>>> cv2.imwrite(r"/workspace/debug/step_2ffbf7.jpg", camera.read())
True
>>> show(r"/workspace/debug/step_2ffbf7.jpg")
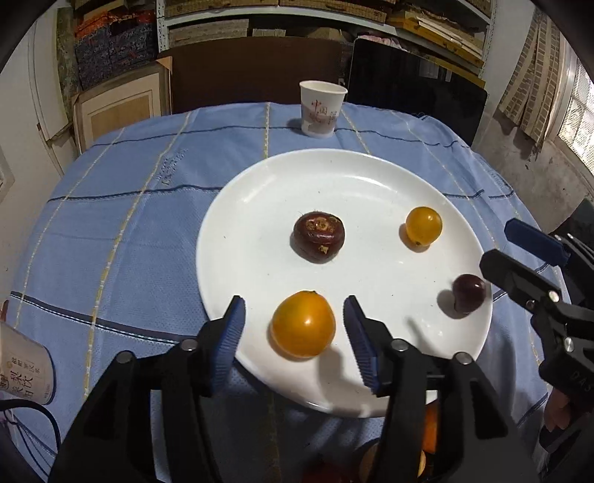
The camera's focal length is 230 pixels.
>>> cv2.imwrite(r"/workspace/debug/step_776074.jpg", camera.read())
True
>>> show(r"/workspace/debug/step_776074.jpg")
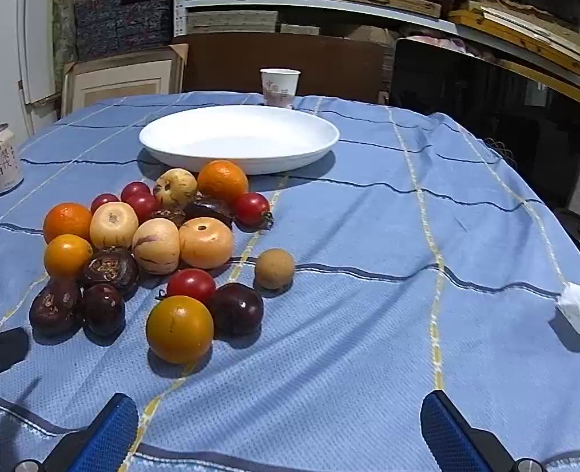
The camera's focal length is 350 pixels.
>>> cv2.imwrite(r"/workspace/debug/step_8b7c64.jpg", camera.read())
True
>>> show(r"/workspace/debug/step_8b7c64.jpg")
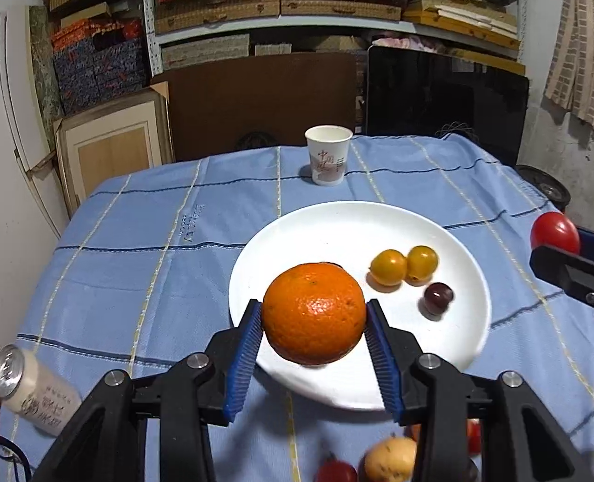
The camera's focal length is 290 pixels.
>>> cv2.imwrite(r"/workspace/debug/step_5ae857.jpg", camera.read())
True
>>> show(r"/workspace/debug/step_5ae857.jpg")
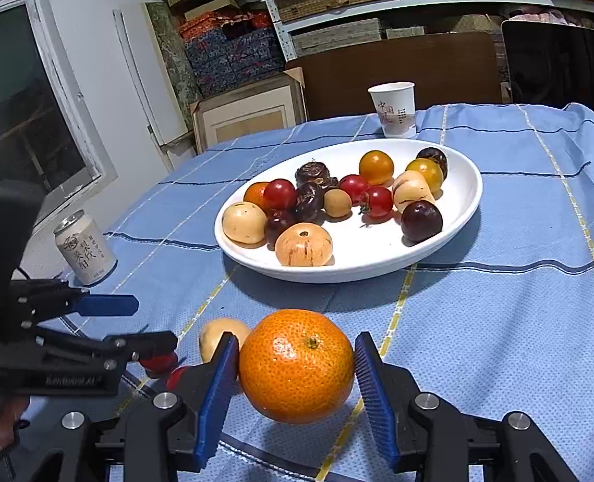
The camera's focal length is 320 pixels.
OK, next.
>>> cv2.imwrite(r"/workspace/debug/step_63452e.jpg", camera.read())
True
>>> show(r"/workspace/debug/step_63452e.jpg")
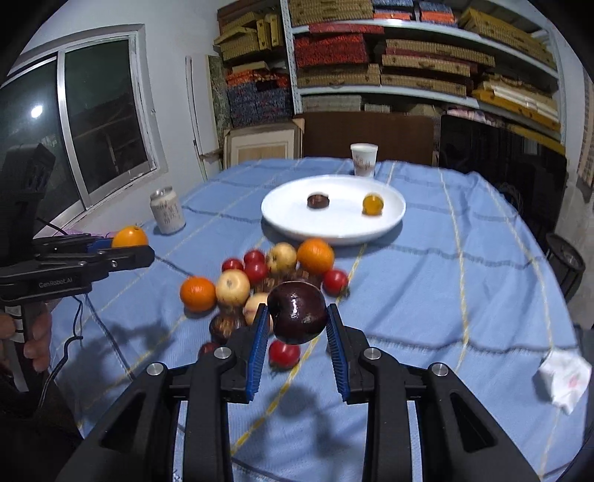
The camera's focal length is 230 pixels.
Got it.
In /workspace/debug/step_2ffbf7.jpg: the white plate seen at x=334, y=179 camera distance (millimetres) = 245
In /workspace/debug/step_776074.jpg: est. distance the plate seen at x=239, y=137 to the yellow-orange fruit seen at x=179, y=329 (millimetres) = 380
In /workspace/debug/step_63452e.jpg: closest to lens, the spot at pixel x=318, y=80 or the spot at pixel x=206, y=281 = spot at pixel x=206, y=281
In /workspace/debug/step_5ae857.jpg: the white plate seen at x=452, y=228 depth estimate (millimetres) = 199
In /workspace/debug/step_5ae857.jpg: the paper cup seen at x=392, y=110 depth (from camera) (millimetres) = 445
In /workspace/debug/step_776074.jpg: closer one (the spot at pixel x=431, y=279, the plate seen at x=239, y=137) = spot at pixel x=431, y=279
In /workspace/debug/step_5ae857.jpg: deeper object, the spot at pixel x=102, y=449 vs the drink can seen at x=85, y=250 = drink can seen at x=85, y=250
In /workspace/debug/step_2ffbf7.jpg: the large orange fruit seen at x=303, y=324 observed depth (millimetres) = 115
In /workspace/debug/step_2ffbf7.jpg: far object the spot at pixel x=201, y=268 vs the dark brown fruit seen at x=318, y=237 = dark brown fruit seen at x=318, y=237
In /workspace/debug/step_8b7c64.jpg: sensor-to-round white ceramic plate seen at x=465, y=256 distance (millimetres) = 279
